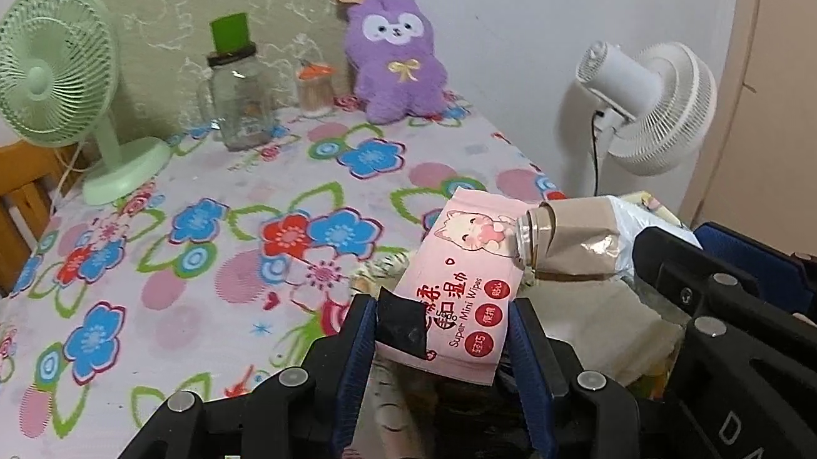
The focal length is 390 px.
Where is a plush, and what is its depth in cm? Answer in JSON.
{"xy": [401, 78], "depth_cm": 51.4}
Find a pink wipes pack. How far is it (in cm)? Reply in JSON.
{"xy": [464, 272], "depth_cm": 12.8}
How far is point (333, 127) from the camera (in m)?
0.533
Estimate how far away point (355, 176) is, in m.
0.429
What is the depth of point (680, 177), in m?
1.101
